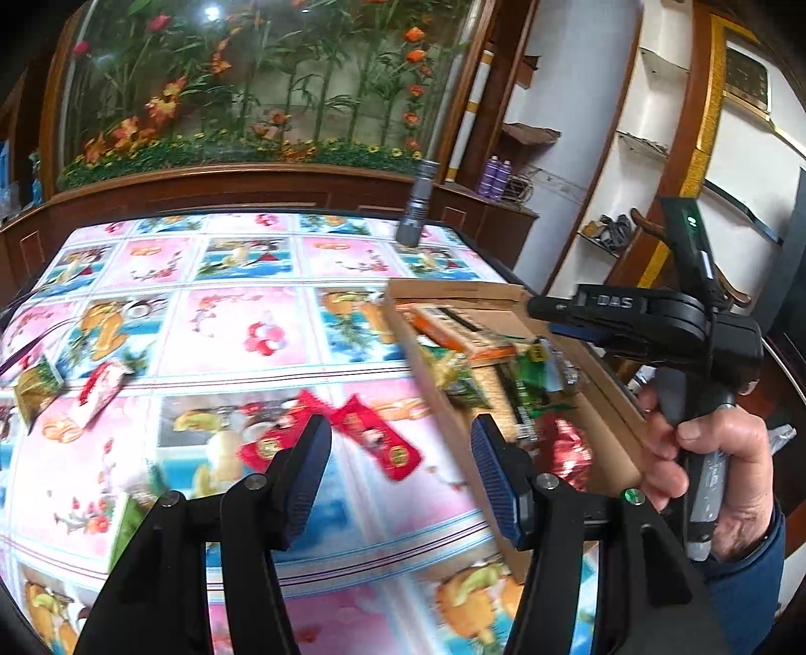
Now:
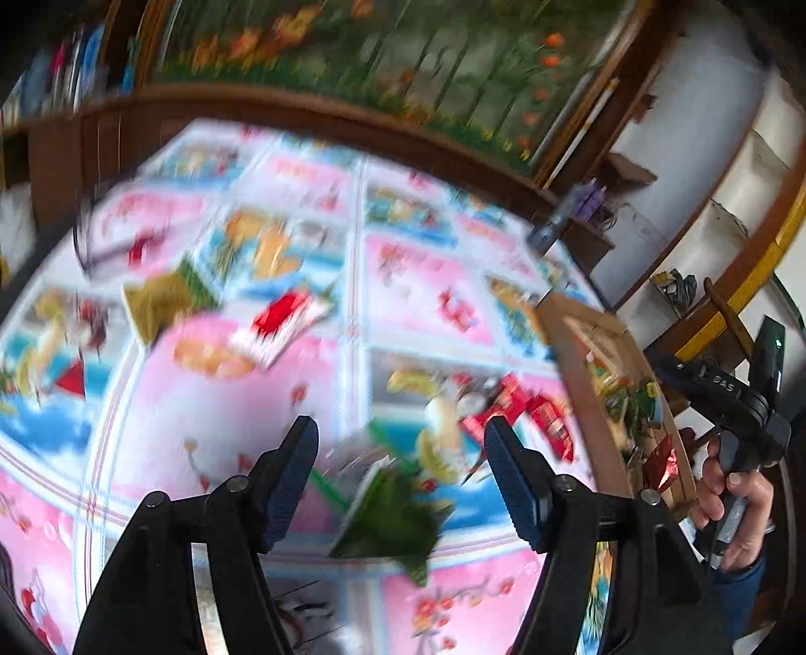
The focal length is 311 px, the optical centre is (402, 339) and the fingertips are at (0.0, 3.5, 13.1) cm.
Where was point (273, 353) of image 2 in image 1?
[85, 418]
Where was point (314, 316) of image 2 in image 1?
[118, 380]
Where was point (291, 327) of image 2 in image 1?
[96, 395]
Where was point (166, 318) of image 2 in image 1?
[34, 405]
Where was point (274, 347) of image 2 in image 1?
[86, 413]
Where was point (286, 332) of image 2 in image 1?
[93, 399]
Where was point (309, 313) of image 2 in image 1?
[111, 379]
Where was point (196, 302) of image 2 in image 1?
[47, 388]
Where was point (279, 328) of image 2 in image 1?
[88, 397]
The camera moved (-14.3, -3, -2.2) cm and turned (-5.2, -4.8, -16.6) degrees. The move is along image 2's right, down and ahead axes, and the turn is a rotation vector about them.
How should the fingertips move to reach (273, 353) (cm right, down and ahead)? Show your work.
In image 1: (85, 418)
Lens distortion: too large to triangulate
Depth ≈ 16.9 cm
Right of the camera ≈ -7.5 cm
Down from the camera ≈ 0.8 cm
From the fingertips = (right, down, depth) - fingertips = (-7.5, 0.8, 16.9) - (0.0, 3.5, 13.1) = (-7.5, -2.7, 3.8) cm
Between the fingers? no
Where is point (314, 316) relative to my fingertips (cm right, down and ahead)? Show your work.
In image 1: (118, 380)
Lens distortion: too large to triangulate
Depth ≈ 19.6 cm
Right of the camera ≈ -5.7 cm
Down from the camera ≈ -1.5 cm
From the fingertips = (right, down, depth) - fingertips = (-5.7, -1.5, 19.6) - (0.0, 3.5, 13.1) = (-5.7, -5.0, 6.5) cm
Between the fingers? no
